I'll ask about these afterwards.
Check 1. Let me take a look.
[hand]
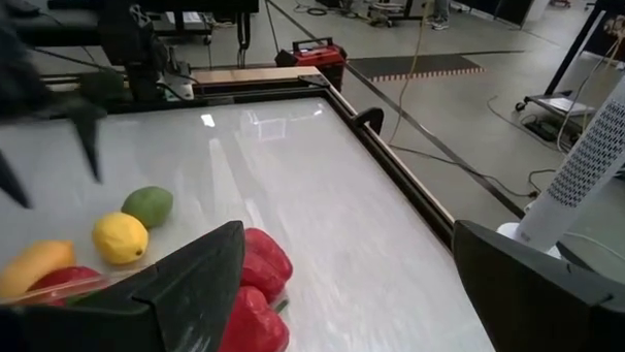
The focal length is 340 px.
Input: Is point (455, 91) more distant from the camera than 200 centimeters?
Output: Yes.
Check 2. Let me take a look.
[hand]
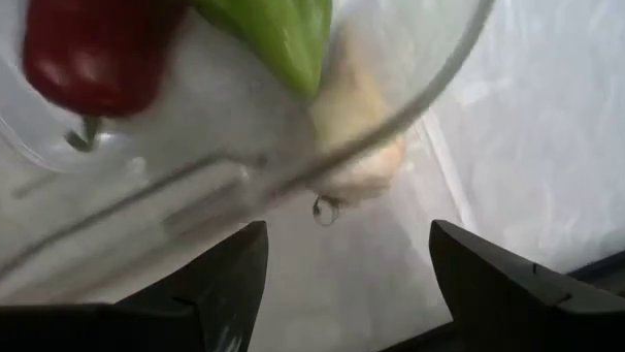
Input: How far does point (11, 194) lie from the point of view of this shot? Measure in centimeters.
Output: 16
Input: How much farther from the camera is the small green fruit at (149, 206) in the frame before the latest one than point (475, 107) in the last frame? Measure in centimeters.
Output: 26
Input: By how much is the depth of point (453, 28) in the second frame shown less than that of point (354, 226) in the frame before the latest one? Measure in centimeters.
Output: 33
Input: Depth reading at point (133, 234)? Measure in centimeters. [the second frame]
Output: 17
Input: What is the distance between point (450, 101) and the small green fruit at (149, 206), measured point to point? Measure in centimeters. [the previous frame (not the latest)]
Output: 327
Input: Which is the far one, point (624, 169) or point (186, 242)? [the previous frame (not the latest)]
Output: point (624, 169)
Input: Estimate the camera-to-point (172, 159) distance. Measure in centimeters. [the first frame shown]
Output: 57
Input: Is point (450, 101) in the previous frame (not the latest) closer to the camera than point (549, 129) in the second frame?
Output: No.
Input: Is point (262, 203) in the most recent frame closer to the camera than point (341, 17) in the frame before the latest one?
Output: Yes.
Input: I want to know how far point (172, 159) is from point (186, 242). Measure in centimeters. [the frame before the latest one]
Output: 19
